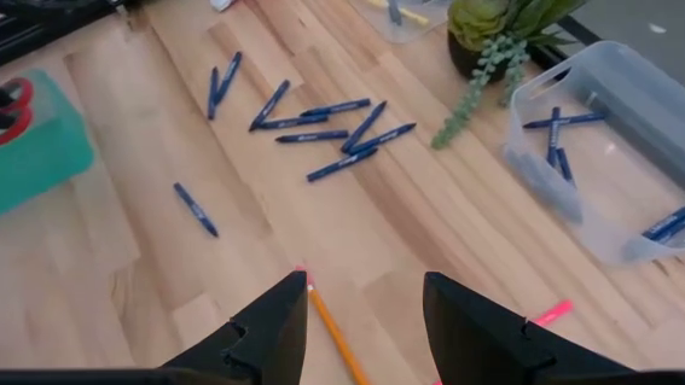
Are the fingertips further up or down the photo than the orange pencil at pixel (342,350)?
up
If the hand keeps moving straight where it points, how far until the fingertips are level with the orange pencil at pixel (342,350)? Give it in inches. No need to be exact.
8 in
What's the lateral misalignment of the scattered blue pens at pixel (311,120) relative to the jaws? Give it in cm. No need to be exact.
left 4 cm
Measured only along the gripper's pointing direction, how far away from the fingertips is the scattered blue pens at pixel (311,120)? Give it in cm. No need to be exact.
40 cm
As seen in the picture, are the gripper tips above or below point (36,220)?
below
